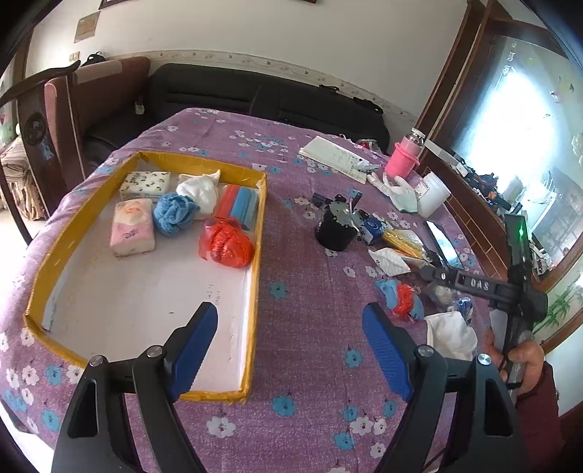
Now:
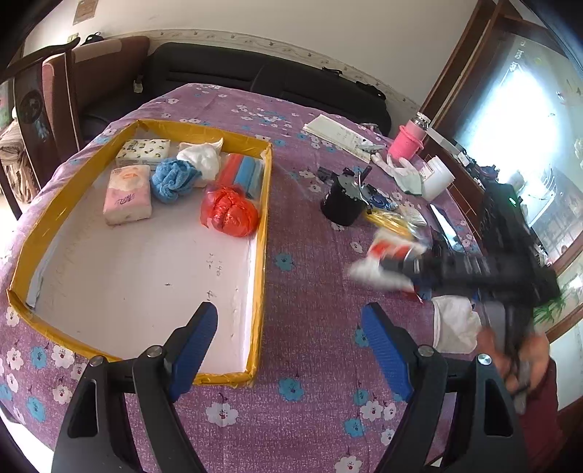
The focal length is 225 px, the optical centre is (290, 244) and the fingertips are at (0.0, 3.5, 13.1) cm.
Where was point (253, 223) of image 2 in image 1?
[248, 255]
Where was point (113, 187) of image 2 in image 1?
[118, 221]
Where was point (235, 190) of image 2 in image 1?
[232, 223]
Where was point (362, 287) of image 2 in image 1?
[353, 310]
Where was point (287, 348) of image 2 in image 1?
[280, 369]
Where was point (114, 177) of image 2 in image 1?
[118, 211]
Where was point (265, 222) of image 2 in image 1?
[259, 254]
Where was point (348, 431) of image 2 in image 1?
[338, 444]
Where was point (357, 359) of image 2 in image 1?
[348, 378]
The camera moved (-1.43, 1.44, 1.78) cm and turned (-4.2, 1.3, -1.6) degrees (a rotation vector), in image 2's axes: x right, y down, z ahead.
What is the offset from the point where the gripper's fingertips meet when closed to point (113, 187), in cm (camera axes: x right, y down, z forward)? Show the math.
In image 1: (118, 221)
Lens distortion: too large to triangulate
Estimated depth ≈ 18.3 cm
Right of the camera ≈ -19.4 cm
Down from the camera ≈ -6.2 cm
From the fingertips = (right, down, depth) - fingertips = (-19.4, -6.2, 18.3) - (0.0, 3.5, 13.1) = (-19.4, -9.7, 5.2) cm
Would the fingertips close on that exact spot? no
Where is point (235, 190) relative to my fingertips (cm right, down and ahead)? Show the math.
In image 1: (232, 223)
Lens distortion: too large to triangulate
Estimated depth ≈ 25.6 cm
Right of the camera ≈ -6.5 cm
Down from the camera ≈ -6.5 cm
From the fingertips = (right, down, depth) - fingertips = (-6.5, -6.5, 25.6) - (0.0, 3.5, 13.1) = (-6.5, -10.0, 12.5) cm
Would the fingertips close on that exact spot? no
